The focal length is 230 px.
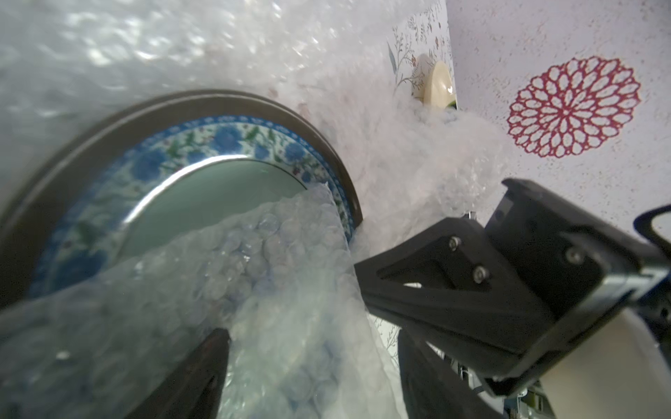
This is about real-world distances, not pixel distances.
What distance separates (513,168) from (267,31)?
2.045 ft

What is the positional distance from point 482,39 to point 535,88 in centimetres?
13.5

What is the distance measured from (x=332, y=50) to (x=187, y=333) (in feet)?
0.566

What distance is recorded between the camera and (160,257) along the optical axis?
0.081 metres

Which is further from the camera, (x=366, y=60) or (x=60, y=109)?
(x=366, y=60)

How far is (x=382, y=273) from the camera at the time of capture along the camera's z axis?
12.7 centimetres

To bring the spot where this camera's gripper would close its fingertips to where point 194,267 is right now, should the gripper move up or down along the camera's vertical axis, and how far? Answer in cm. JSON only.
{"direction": "up", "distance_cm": 2.9}

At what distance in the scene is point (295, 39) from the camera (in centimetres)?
13.4

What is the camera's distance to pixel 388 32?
0.768ft

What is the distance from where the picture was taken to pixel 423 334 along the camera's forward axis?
10.9 centimetres

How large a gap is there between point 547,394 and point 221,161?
168mm

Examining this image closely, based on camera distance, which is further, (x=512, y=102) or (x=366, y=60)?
(x=512, y=102)

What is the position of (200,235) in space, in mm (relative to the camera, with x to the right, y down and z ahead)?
(-47, 10, 91)

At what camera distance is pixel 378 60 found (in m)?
0.217

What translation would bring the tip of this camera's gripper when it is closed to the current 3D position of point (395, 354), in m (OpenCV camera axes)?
(0.067, 0.075, 0.117)

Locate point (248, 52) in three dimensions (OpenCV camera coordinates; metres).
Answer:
(-0.035, -0.068, 0.110)

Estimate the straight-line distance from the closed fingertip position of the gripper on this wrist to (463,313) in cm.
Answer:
6.2

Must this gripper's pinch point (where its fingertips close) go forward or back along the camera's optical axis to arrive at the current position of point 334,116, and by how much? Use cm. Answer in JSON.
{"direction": "forward", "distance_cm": 6.7}

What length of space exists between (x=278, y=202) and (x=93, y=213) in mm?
66

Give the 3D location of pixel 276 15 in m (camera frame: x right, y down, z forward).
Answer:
(-0.024, -0.094, 0.122)

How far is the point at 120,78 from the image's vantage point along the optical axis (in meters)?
0.075

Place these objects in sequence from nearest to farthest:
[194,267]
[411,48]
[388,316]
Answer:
1. [194,267]
2. [388,316]
3. [411,48]

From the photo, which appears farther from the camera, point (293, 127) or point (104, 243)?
point (293, 127)

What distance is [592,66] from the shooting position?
0.398m

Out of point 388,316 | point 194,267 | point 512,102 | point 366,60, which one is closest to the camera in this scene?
point 194,267

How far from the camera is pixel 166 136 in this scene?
8.3cm

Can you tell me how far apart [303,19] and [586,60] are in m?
0.544
